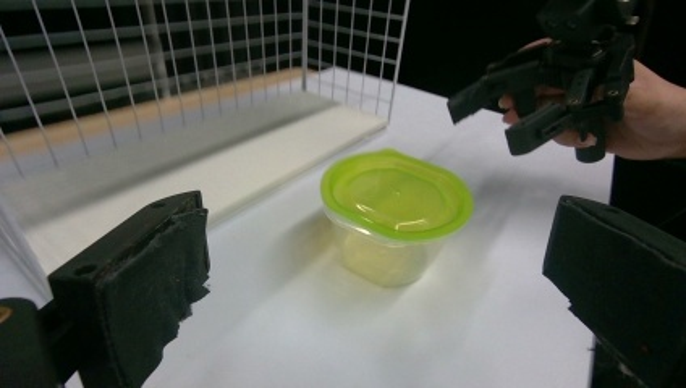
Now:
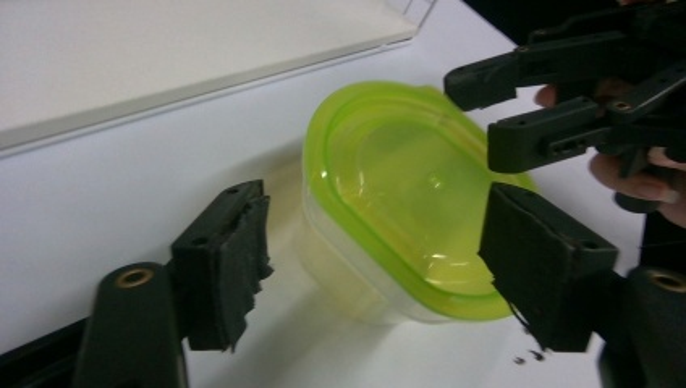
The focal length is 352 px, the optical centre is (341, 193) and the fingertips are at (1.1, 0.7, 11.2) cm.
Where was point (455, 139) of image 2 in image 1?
[405, 166]
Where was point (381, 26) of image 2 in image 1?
[363, 126]
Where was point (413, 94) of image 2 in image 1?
[377, 154]
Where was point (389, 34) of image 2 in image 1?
[369, 129]
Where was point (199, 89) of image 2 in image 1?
[260, 193]
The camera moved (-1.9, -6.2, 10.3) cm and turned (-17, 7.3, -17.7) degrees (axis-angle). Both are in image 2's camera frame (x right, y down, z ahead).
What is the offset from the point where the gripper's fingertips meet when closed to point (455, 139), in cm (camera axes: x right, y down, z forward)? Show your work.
In image 1: (405, 166)
Lens distortion: small
With the camera's turn undone = (405, 166) rotated by (17, -7.3, 17.7) degrees = (384, 74)
Disparity in x = 384 - 455 = -71 px
Pixels from centre = 384 - 341 = 43 px
Depth = (focal length * move right - pixels from centre * move ahead) / disparity = (352 * (-1.9) - 43 * 10.3) / (-71) = (-668.8 - 442.9) / (-71) = -1111.7 / (-71) = 15.7 cm
Right of the camera = (x - centre x) * depth / focal length = (455 - 341) * 15.7 / 352 = 5.1 cm
Down from the camera = (y - centre y) * depth / focal length = (139 - 193) * 15.7 / 352 = -2.4 cm
Offset = (right, down, depth) - fingertips = (5.1, -2.4, 15.7) - (1.1, 0.7, 11.2) = (4.0, -3.1, 4.5) cm
If I closed now, would that point be between the fingertips? no
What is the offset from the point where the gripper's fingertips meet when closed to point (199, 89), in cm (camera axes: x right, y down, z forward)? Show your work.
In image 1: (260, 193)
Lens distortion: small
With the camera's turn undone = (260, 193) rotated by (17, -7.3, 17.7) degrees = (227, 50)
Disparity in y = 50 - 89 = -39 px
Pixels from centre = 50 - 193 = -143 px
Depth = (focal length * move down - pixels from centre * move ahead) / disparity = (352 * (-6.2) - (-143) * 10.3) / (-39) = (-2182.4 - (-1472.9)) / (-39) = -709.5 / (-39) = 18.2 cm
Right of the camera = (x - centre x) * depth / focal length = (199 - 341) * 18.2 / 352 = -7.3 cm
Down from the camera = (y - centre y) * depth / focal length = (89 - 193) * 18.2 / 352 = -5.4 cm
Offset = (right, down, depth) - fingertips = (-7.3, -5.4, 18.2) - (1.1, 0.7, 11.2) = (-8.4, -6.1, 7.0) cm
If I closed now, would that point be between the fingertips? no
